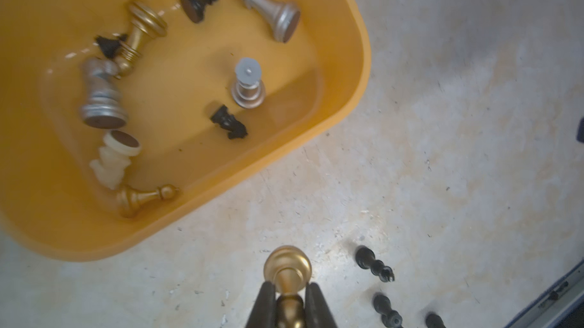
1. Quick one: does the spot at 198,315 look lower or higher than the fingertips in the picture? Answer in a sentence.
In the picture, the spot at 198,315 appears lower than the fingertips.
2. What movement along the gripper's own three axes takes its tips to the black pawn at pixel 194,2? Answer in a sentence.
To bring the fingertips to the black pawn at pixel 194,2, the gripper must move 71 mm to the left, 119 mm up and 148 mm forward.
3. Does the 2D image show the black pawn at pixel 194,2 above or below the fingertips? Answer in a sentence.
The black pawn at pixel 194,2 appears above the fingertips in the 2D image.
